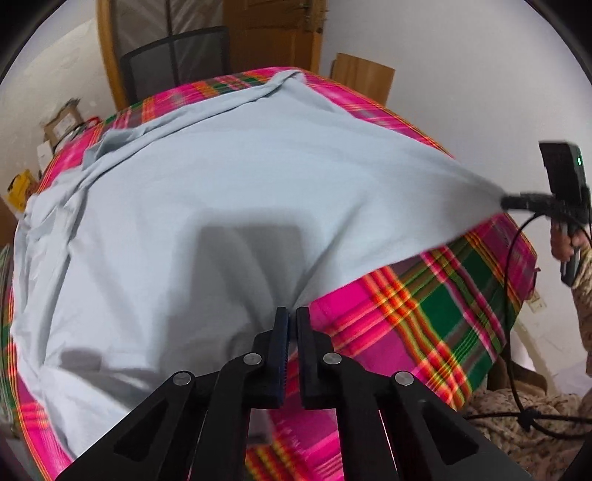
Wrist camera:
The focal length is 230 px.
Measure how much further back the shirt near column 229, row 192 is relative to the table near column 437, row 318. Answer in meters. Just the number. 0.044
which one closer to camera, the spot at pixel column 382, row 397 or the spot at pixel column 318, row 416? spot at pixel column 382, row 397
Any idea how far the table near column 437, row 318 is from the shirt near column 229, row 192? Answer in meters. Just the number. 0.201
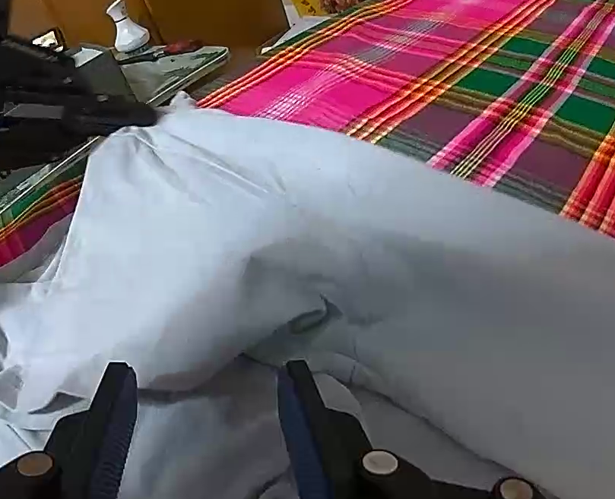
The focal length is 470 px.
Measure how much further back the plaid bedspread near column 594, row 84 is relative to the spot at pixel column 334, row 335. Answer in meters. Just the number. 0.108
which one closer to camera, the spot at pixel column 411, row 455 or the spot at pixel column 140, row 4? spot at pixel column 411, row 455
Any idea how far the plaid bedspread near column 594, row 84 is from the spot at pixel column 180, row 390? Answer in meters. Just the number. 0.319
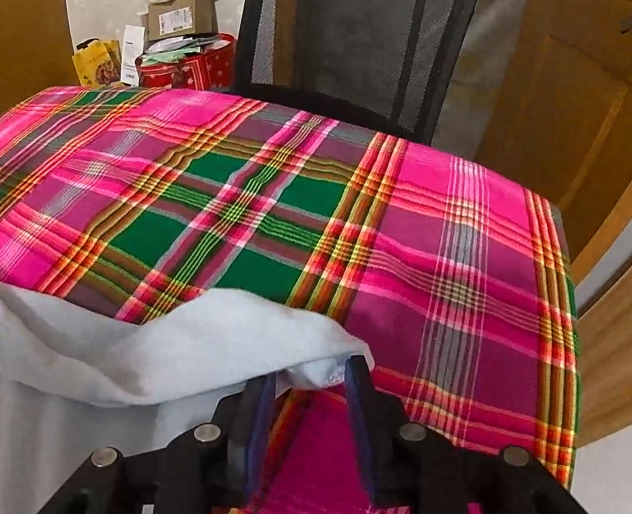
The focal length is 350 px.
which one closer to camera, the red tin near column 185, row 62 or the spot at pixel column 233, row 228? spot at pixel column 233, row 228
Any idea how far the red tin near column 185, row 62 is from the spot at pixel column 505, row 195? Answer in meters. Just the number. 0.928
